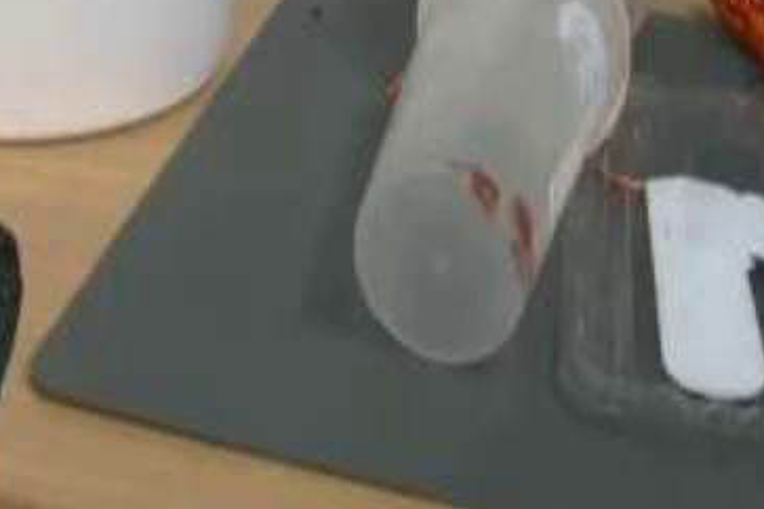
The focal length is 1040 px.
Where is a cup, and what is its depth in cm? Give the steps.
Location: (516, 76)
Opposite edges: (395, 112), (581, 163)
Size in the image = sqrt((581 - 395)^2 + (163 - 112)^2) = 193 px
True size ≈ 6.7 cm
Distance from the camera = focal length * true size / size in the image = 1040 * 6.7 / 193 = 36.1 cm
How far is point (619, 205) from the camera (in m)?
0.429
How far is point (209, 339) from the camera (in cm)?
33.9
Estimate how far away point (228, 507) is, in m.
0.282
